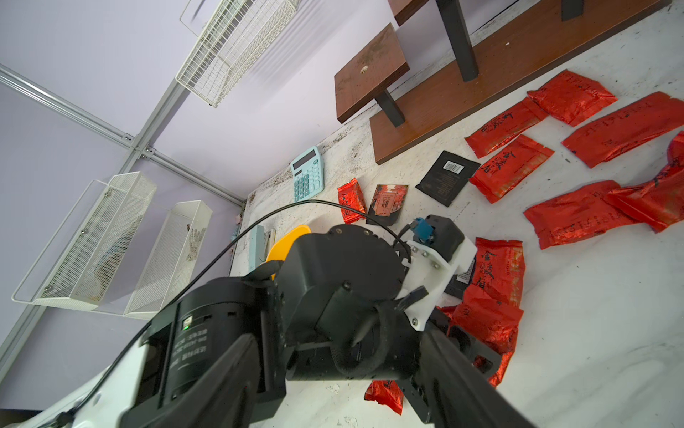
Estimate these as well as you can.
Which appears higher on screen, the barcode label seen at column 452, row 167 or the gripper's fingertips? the barcode label seen at column 452, row 167
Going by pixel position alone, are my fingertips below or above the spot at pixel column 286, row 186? below
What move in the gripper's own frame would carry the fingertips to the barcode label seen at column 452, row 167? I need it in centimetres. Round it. 21 centimeters to the right, 4 centimeters down, 37 centimeters forward
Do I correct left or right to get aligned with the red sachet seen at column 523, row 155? right
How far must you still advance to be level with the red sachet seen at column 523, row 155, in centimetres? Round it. 30 centimeters
